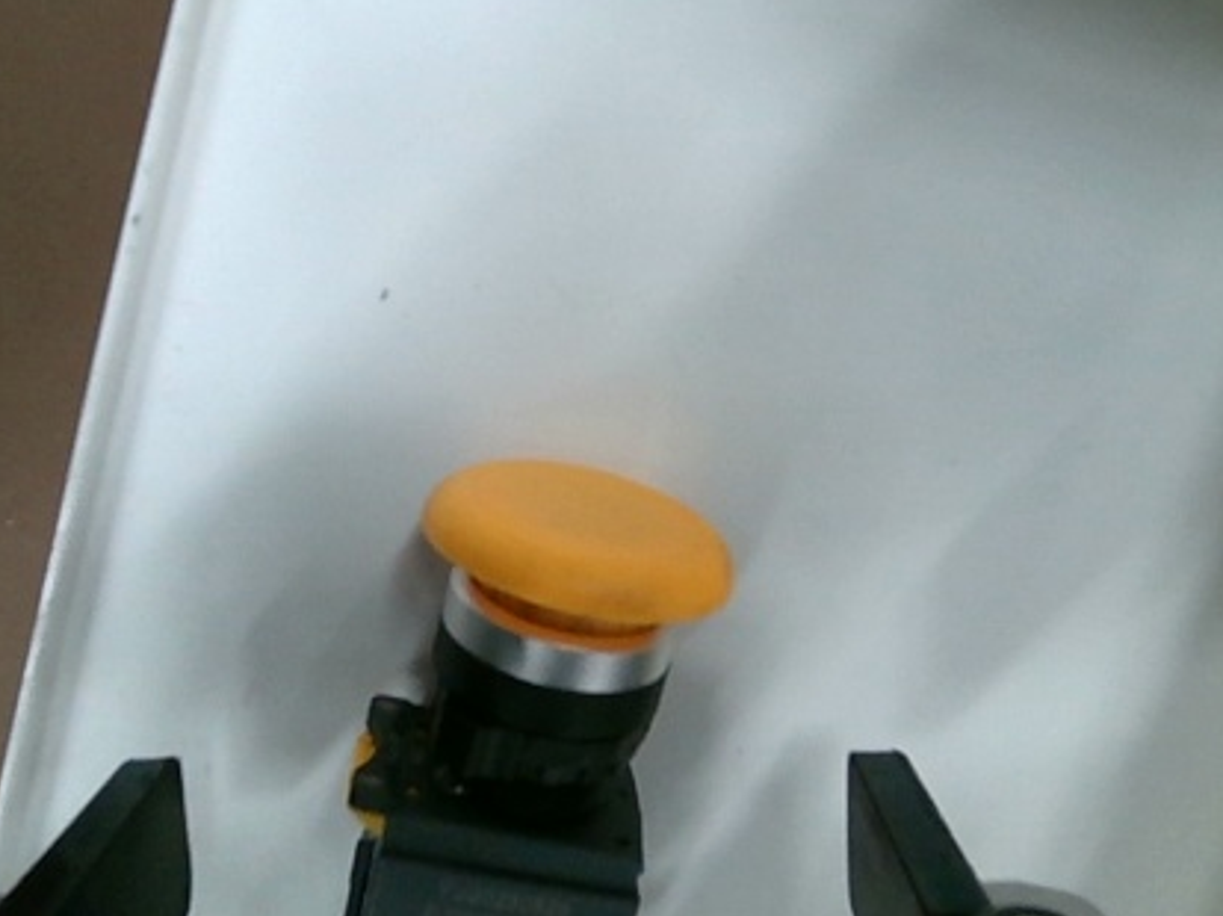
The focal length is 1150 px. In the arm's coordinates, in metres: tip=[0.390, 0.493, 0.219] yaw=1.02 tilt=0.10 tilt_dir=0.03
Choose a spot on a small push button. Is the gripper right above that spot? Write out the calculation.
Small push button: pixel (527, 754)
Where the gripper would land: (516, 682)
Error right in the image ~ 0.001 m
Error up in the image ~ -0.013 m
Image right, in the arm's axes = (cos(yaw), sin(yaw)) = (cos(1.02), sin(1.02)) = (0.523, 0.852)
Image up, in the arm's axes = (-sin(yaw), cos(yaw)) = (-0.852, 0.523)
Move = error right * image right + error up * image up = 0.001 * (0.523, 0.852) + (-0.013) * (-0.852, 0.523) = (0.012, -0.006) m
New position = tip + move = (0.390, 0.493) + (0.012, -0.006) = (0.402, 0.487) m
Length of the move = sqrt(0.012**2 + (-0.006)**2) = 0.013 m
Lined up (within 0.02 m)? 0.013 < 0.02, so yes
